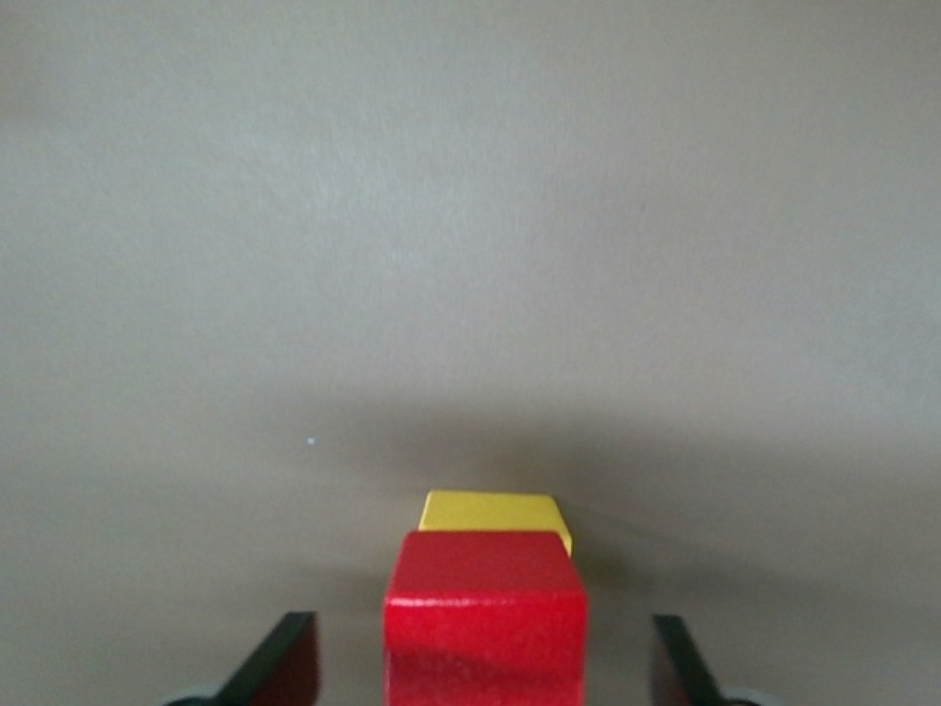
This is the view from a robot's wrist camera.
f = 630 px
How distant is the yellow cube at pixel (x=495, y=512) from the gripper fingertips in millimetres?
67
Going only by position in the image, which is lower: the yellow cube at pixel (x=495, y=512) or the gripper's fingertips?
the gripper's fingertips
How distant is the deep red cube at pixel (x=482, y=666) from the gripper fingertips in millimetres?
9
